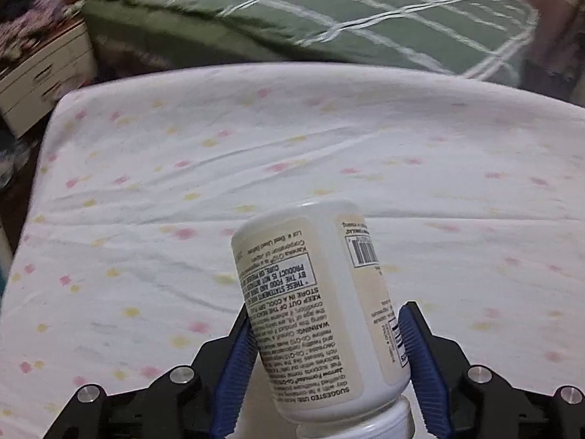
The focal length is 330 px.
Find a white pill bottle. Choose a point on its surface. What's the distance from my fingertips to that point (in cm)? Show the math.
Where the fingertips would meet: at (325, 319), depth ≈ 13.1 cm
White pill bottle: at (318, 308), depth ≈ 9.1 cm
Ahead = object depth − fingertip depth = 9.1 − 13.1 = -4.0 cm
Right of the fingertips ≈ -0.2 cm
Down from the fingertips ≈ -1.4 cm
Distance = √(ahead² + right² + down²) = √((-4.0)² + (-0.2)² + (-1.4)²) = 4.2 cm
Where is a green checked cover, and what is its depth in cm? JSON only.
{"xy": [307, 4], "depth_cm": 82.5}
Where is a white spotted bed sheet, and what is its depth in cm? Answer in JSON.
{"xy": [275, 137], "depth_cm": 22.8}
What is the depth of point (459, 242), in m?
0.199
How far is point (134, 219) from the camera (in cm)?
18.8
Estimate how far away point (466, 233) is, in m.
0.203
